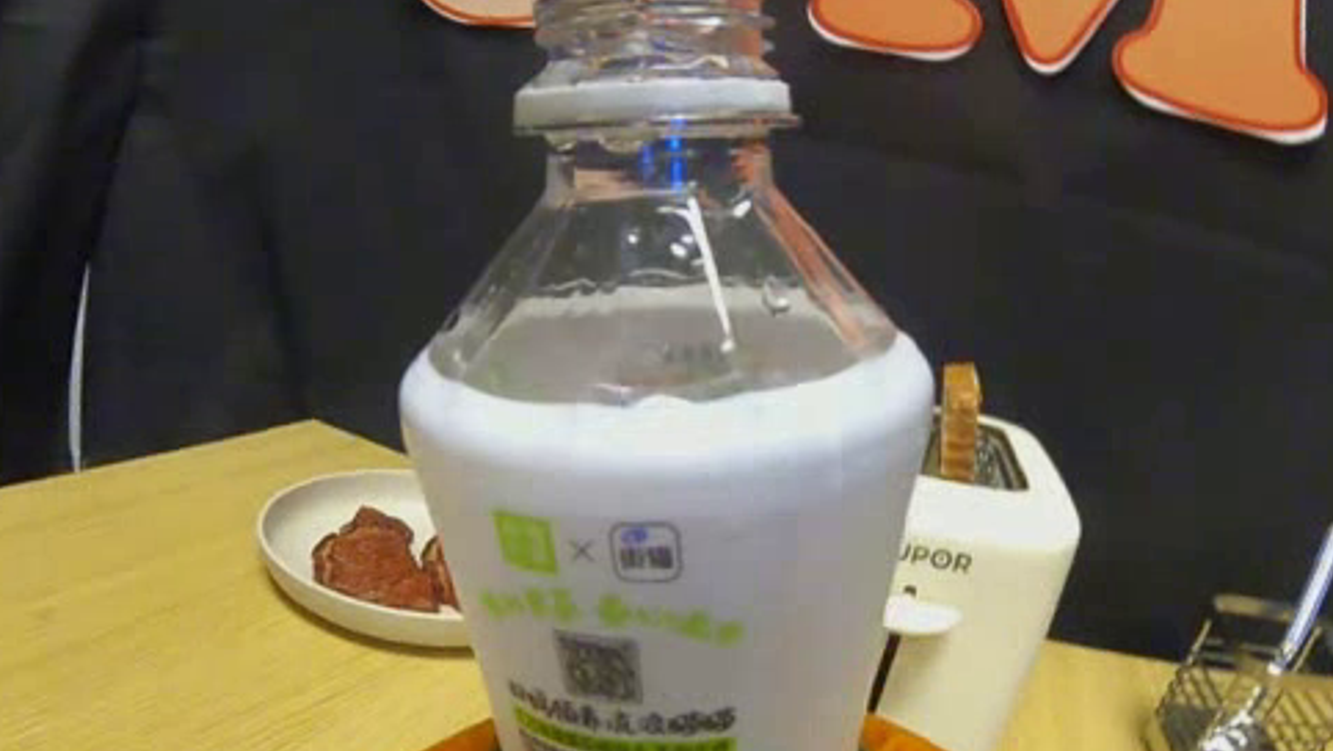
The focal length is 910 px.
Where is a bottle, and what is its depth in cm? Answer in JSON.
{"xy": [672, 390], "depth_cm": 8.0}
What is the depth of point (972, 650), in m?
0.269
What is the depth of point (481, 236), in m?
0.681
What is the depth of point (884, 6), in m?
0.525
